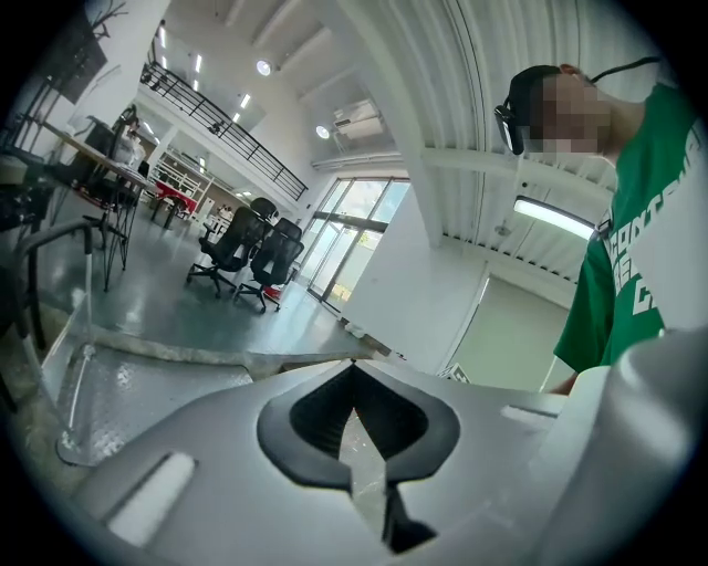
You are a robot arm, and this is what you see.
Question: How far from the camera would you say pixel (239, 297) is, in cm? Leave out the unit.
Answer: 189.5

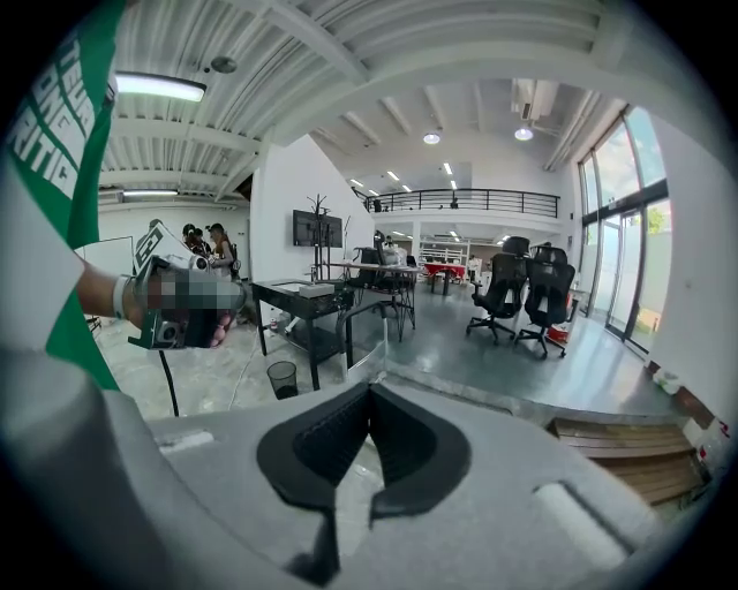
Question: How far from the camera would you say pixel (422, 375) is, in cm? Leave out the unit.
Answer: 130.5

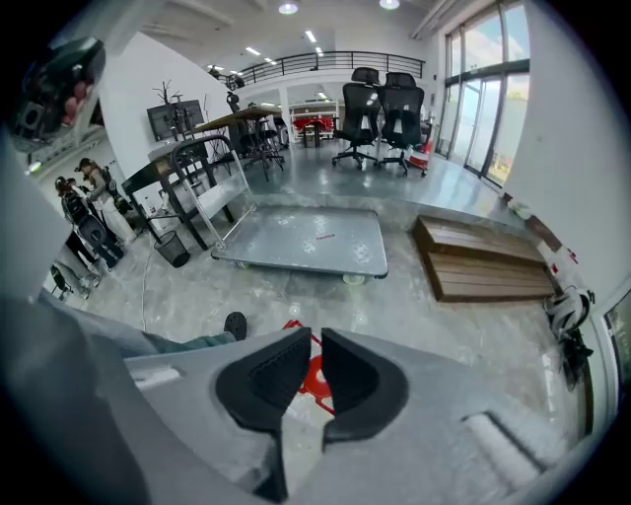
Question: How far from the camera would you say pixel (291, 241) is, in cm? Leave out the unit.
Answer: 92.9

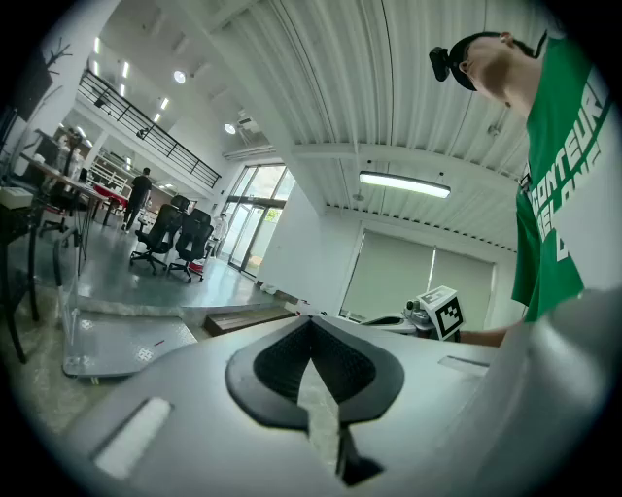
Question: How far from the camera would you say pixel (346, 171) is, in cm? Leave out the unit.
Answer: 228.2

